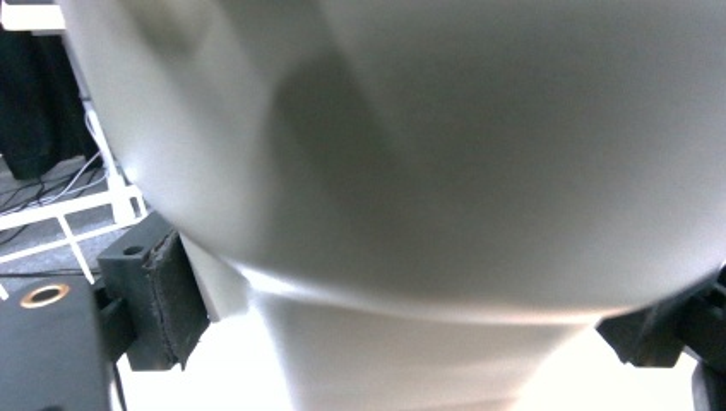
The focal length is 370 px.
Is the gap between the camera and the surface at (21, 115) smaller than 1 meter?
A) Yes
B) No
B) No
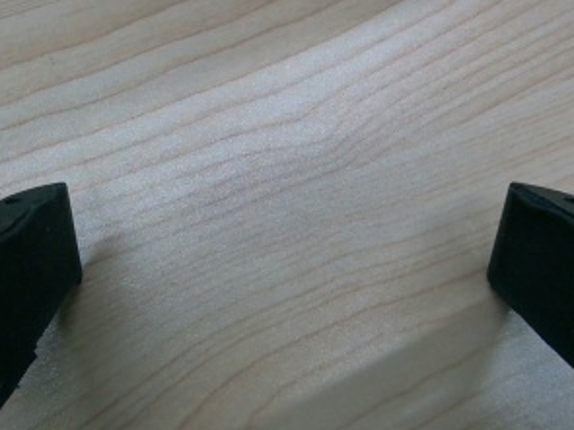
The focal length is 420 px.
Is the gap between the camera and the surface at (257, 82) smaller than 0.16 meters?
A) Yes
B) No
A) Yes
